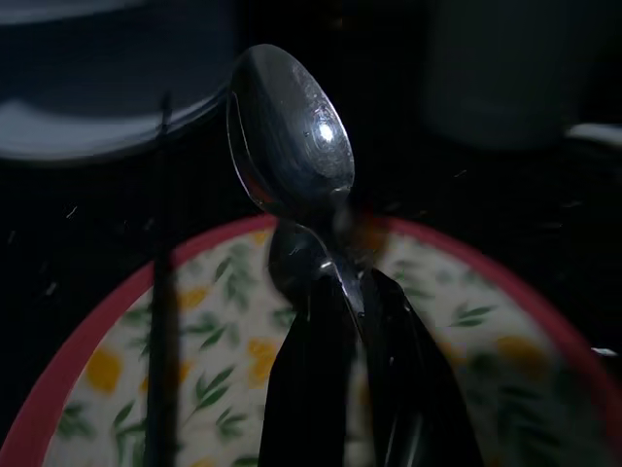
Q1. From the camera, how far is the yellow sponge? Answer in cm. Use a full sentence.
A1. I don't see a yellow sponge.

Q2. What's the range from the camera to pixel column 151, row 200? Answer in cm. Use a full sentence.
A2. In camera coordinates, pixel column 151, row 200 has a depth of 23 centimeters.

Q3. Please report the distance between the lens and the metal spoon. Answer in cm. Use a full sentence.
A3. The z-distance from the camera to the metal spoon is 12 centimeters.

